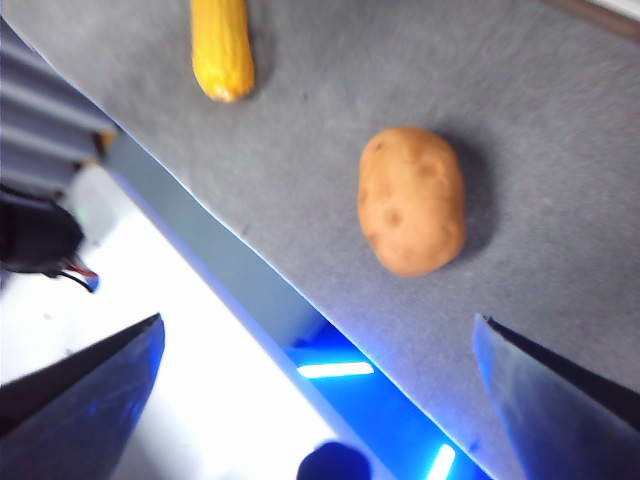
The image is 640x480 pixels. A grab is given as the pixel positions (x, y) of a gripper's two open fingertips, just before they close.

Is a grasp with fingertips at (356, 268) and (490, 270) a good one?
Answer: No

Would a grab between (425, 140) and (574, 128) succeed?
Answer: No

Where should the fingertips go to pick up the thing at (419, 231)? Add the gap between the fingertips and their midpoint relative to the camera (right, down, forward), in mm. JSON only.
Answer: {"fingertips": [[353, 212], [484, 195]], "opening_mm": 82, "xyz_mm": [54, -21, 279]}

